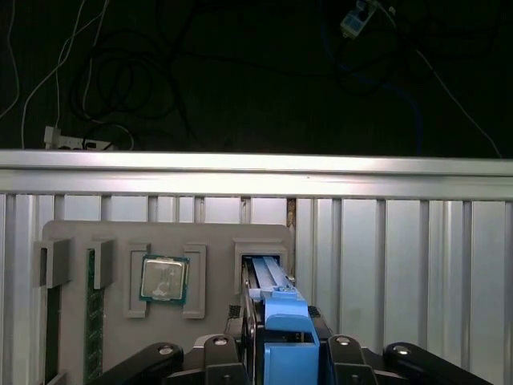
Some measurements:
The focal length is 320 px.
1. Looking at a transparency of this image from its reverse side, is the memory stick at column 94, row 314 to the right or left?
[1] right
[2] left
1
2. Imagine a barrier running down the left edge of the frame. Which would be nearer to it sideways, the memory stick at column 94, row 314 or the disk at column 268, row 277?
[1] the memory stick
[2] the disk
1
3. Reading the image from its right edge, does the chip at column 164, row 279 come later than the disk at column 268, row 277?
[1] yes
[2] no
1
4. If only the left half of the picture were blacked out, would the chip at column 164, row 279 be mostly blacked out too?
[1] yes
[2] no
1
